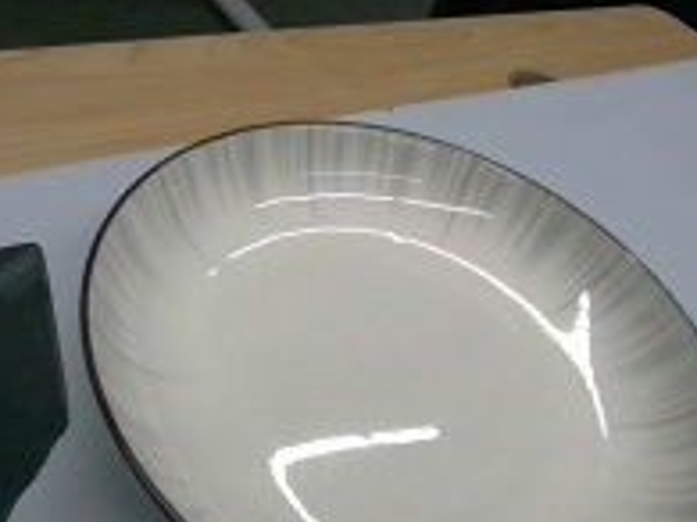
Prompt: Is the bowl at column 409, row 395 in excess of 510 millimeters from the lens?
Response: nope

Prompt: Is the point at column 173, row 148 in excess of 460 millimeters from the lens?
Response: nope

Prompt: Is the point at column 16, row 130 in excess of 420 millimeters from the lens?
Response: nope

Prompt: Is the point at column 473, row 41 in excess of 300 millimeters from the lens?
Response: yep

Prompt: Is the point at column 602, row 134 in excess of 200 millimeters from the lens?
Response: yep

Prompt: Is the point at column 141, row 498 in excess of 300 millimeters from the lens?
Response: nope

